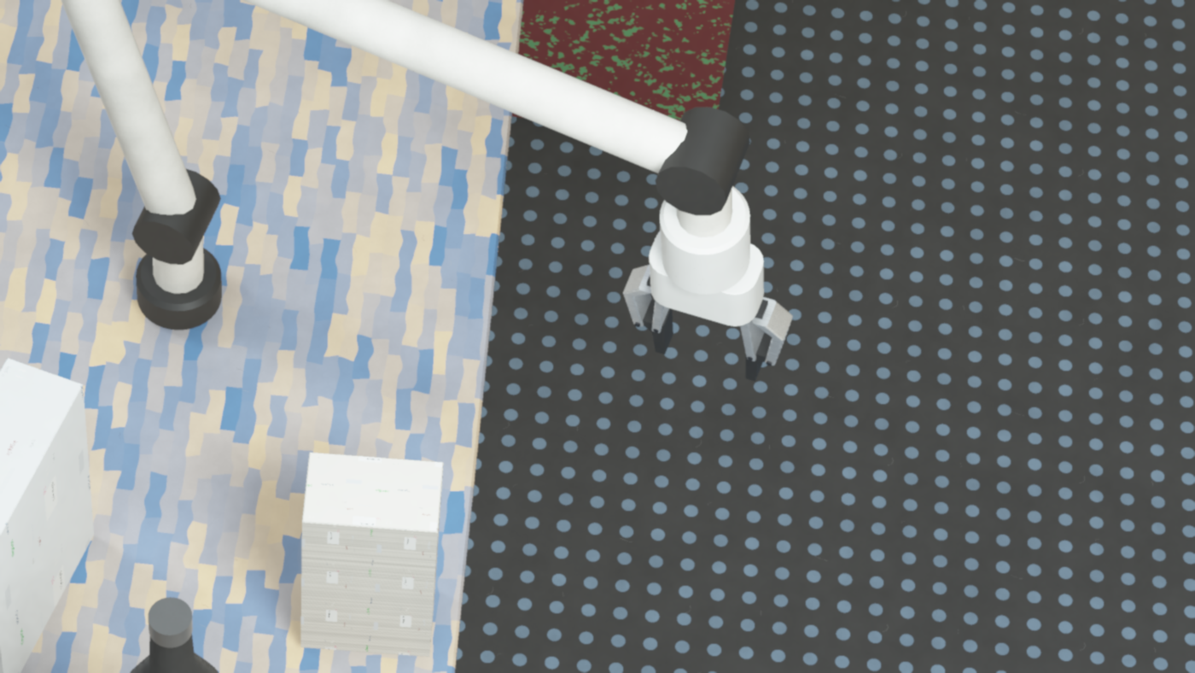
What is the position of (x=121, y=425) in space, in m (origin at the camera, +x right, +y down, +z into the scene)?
(-0.378, 0.071, 3.097)

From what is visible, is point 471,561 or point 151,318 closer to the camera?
point 151,318

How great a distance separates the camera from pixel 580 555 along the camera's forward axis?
12.549 ft

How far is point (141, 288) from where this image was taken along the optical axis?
3134 mm

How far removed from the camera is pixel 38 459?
2.83m

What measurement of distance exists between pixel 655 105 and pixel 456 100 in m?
0.81

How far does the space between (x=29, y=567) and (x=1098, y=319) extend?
4.879 feet

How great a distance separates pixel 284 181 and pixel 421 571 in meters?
0.48

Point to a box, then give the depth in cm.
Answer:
(370, 553), 287.6 cm

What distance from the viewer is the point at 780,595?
381.4cm

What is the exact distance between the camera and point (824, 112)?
13.641 ft

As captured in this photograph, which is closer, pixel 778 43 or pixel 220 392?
pixel 220 392

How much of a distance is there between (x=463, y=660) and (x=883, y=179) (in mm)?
737

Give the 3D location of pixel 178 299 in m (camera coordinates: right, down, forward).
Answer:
(-0.336, -0.030, 3.127)

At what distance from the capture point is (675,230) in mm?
2810

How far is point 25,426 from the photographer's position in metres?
2.84

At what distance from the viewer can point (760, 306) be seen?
290.1 centimetres

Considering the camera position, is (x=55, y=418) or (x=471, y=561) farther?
(x=471, y=561)
